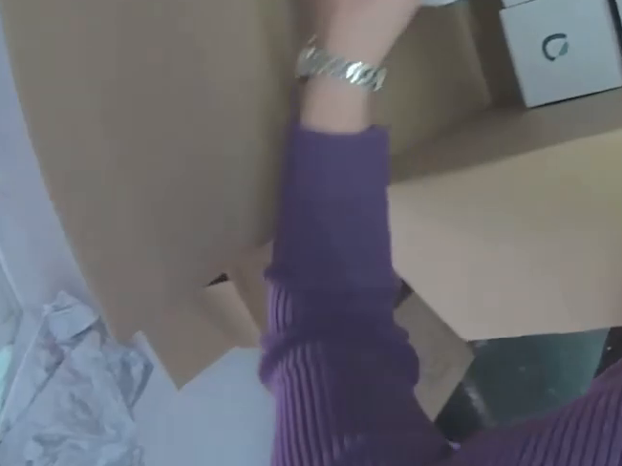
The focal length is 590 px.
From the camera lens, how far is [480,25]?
71.8 centimetres

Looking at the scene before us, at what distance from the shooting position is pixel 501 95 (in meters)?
0.726

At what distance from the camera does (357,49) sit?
34.0cm

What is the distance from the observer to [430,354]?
1530mm

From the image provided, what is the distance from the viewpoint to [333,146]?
364 millimetres

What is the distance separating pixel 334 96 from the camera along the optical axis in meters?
0.350

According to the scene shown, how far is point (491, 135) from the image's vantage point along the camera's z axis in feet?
1.988

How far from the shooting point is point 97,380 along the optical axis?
3.771 feet

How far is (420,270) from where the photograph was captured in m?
0.543

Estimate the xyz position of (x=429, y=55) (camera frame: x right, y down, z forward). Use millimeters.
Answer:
(130, -205, 651)
